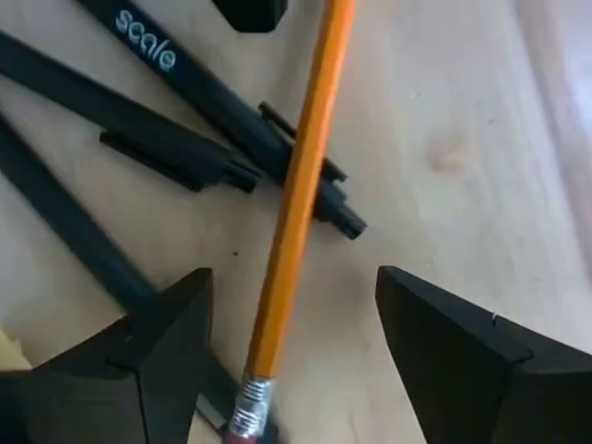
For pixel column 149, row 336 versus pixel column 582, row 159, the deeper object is pixel column 582, row 159.
